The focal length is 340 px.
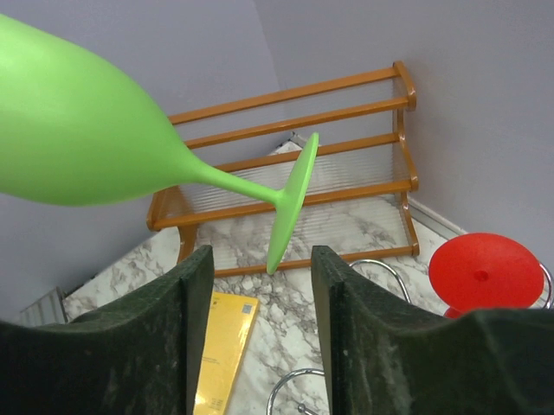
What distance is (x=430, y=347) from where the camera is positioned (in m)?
0.05

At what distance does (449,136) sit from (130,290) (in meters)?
0.72

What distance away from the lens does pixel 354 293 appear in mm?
90

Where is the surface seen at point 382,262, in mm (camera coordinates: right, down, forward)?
(199, 103, 656)

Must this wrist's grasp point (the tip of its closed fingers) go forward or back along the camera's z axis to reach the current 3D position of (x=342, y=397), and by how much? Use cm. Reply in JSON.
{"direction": "back", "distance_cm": 6.0}

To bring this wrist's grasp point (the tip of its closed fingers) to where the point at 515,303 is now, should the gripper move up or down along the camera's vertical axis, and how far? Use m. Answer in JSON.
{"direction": "down", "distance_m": 0.048}

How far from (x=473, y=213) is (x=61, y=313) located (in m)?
0.90

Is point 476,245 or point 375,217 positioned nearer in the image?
point 476,245

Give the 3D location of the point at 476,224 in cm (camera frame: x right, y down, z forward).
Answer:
(36.7, 2.8, 62.7)

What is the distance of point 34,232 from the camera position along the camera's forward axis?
73.2 centimetres

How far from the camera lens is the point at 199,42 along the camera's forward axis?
735mm

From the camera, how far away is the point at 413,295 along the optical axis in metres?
0.60

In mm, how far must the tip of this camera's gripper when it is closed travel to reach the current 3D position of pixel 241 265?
597

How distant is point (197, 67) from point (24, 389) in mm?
811

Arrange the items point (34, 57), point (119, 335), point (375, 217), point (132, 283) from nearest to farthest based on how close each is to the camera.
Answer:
point (119, 335)
point (34, 57)
point (375, 217)
point (132, 283)

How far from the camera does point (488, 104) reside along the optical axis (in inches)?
18.47

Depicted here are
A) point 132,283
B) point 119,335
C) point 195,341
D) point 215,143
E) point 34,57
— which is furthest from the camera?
point 132,283

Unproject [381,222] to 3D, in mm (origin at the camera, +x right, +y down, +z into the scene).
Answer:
(216, 28, 716)

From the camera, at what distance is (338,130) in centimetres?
80.5

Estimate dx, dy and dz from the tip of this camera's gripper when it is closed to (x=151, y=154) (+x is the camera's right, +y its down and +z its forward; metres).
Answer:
(-0.051, -0.043, 0.005)

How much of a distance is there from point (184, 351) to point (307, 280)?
0.59 m

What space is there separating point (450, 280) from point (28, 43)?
29.7 cm

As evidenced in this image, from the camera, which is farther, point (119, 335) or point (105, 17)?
point (105, 17)

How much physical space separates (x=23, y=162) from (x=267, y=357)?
21.39 inches

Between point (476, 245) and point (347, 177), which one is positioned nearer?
point (476, 245)

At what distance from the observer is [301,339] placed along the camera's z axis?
1.974 feet

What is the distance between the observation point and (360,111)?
498 mm
